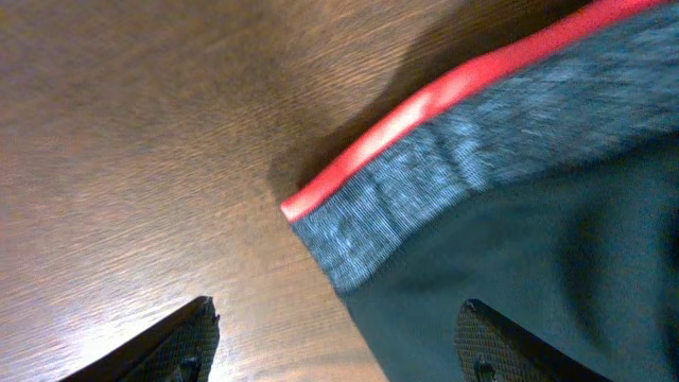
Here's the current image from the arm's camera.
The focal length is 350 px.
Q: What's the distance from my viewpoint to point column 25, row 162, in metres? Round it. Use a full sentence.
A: Relative to the camera, point column 25, row 162 sits at a depth of 0.16 metres.
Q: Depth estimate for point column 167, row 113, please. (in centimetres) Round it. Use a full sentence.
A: Point column 167, row 113 appears at a camera distance of 15 centimetres.
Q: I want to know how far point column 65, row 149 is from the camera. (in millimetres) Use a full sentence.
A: Point column 65, row 149 appears at a camera distance of 153 millimetres.
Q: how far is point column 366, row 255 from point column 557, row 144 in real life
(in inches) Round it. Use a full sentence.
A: The vector from point column 557, row 144 to point column 366, row 255 has a length of 3 inches.
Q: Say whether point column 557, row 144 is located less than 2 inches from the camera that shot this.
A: Nope
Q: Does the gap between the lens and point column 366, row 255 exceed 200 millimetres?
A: Nope
